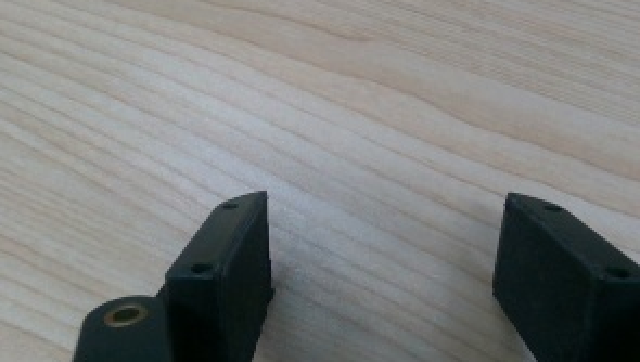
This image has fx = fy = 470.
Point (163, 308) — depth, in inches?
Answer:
2.6 in.
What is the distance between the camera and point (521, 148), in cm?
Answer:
12.7 cm.
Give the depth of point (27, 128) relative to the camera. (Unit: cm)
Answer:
13.6 cm.
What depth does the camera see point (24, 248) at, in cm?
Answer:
11.5 cm.
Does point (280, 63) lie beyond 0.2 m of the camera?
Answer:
No.
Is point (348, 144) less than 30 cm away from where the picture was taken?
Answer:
Yes.
